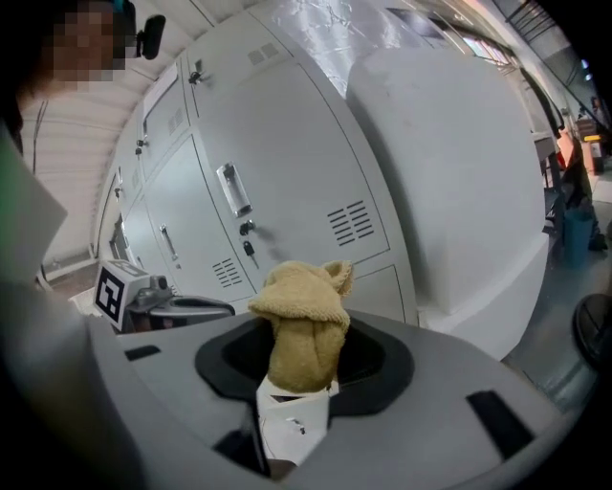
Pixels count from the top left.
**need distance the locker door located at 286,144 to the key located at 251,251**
About 0.202 meters.

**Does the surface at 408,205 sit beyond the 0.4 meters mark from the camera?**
No.

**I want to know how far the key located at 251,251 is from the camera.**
About 0.243 meters.

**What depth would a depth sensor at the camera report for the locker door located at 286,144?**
About 0.231 meters.

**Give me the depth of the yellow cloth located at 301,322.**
About 0.082 meters.

